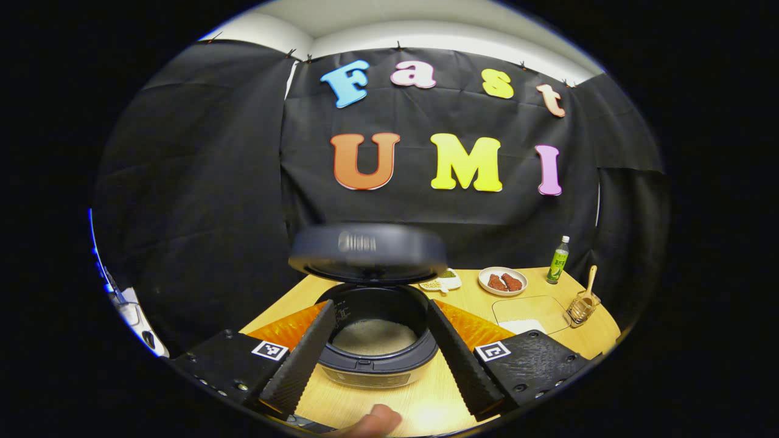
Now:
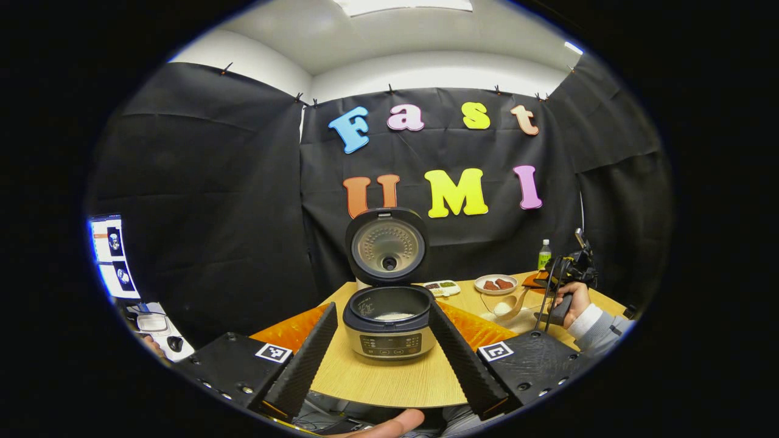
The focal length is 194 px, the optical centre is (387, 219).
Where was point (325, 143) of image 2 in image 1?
[315, 97]
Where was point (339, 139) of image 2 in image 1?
[331, 93]
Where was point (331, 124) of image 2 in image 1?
[324, 77]
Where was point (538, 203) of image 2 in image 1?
[557, 190]
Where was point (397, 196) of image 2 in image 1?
[395, 158]
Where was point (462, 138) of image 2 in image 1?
[479, 103]
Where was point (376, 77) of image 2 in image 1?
[384, 38]
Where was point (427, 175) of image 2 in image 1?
[434, 138]
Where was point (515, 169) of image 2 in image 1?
[537, 147]
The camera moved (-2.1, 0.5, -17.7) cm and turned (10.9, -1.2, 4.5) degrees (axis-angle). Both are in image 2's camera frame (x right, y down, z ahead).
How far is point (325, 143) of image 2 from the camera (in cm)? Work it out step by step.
Match in image 1: (315, 97)
Lens distortion: too large to triangulate
Depth ≈ 103.9 cm
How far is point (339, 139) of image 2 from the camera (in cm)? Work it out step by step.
Match in image 1: (331, 93)
Lens distortion: too large to triangulate
Depth ≈ 103.3 cm
